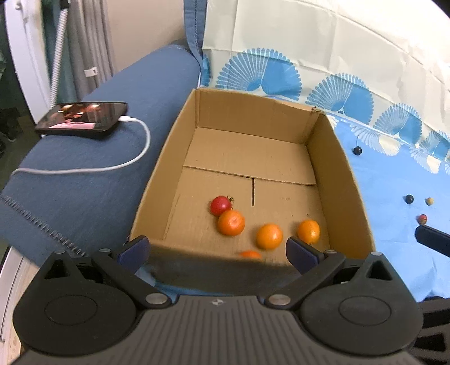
**Question:** How wide is the tomato near 232,222, so I know how far to open the claw?
A) 27 mm
B) 39 mm
**Answer:** B

**Question:** Which is at a greater distance from the camera, the phone near 83,119 or the cardboard box near 272,155?
A) the cardboard box
B) the phone
**Answer:** A

